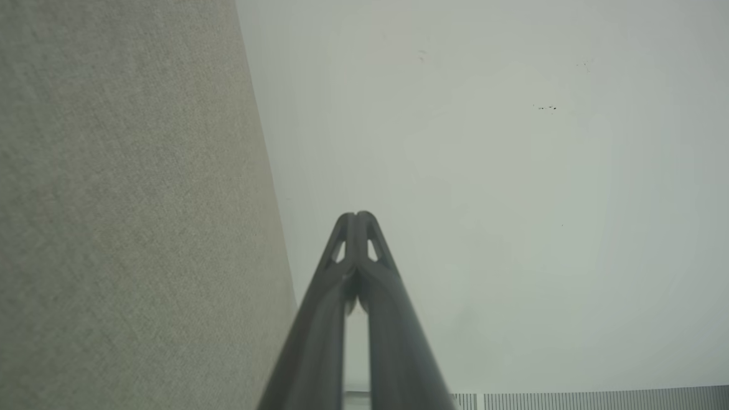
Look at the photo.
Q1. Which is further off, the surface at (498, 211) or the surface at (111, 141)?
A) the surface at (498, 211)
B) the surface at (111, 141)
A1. A) the surface at (498, 211)

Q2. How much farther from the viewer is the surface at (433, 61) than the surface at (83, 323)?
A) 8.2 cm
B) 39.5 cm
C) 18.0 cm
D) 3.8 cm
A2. B) 39.5 cm

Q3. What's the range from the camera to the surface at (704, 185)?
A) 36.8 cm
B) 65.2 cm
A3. B) 65.2 cm

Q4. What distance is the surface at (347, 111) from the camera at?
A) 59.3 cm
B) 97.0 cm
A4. A) 59.3 cm

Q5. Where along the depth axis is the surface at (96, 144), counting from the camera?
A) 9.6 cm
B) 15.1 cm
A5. B) 15.1 cm

